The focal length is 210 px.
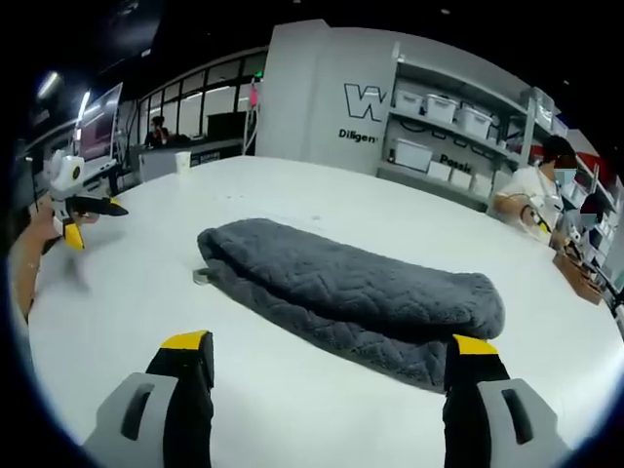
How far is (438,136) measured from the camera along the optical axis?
1.89 m

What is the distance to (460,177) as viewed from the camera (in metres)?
1.70

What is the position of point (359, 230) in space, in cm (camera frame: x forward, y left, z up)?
(39.1, -7.0, 2.5)

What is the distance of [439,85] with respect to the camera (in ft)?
4.87

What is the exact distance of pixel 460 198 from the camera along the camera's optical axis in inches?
78.87

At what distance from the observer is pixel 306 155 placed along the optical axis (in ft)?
8.02

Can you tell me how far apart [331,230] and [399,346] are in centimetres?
25.0

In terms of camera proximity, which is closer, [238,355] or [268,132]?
[238,355]

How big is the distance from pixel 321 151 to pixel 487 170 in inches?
83.37

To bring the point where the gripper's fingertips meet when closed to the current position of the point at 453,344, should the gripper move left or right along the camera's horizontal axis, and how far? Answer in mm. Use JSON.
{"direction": "right", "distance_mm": 63}

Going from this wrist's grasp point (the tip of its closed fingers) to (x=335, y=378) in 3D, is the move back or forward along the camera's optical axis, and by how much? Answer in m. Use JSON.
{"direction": "forward", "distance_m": 0.023}

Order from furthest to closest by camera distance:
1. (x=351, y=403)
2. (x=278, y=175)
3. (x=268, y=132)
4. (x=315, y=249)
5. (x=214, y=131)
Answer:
(x=214, y=131), (x=268, y=132), (x=278, y=175), (x=315, y=249), (x=351, y=403)

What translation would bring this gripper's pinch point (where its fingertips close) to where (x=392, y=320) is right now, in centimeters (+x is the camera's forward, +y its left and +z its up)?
(4.0, -5.1, -1.3)

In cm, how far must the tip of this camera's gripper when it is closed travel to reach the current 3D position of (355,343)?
5.4

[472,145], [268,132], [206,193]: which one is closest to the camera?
[206,193]

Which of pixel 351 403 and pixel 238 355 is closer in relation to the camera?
pixel 351 403

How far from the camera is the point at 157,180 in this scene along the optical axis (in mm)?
566

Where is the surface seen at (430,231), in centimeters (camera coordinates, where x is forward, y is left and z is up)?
(44.5, -25.6, 2.8)

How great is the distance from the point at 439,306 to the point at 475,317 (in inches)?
1.61

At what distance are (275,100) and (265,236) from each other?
2.65m

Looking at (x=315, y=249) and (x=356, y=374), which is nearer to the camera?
(x=356, y=374)

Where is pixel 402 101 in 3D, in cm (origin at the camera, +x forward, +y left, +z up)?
(153.5, -76.2, 136.2)

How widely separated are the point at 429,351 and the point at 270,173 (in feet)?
2.34

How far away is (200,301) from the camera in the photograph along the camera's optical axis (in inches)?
7.76

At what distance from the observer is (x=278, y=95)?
2.08 metres

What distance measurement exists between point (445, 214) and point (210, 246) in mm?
649

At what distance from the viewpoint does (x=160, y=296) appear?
0.19 m
